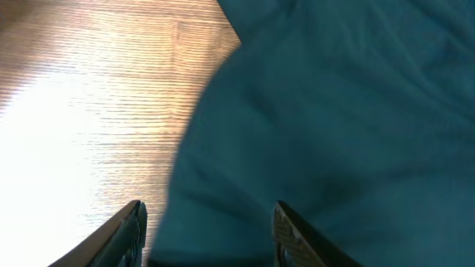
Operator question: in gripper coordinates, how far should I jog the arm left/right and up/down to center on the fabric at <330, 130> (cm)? right 10.2 centimetres, then down 3.7 centimetres
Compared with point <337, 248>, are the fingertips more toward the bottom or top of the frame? top
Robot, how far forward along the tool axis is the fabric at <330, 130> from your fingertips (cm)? roughly 12.9 centimetres
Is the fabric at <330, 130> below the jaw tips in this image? no
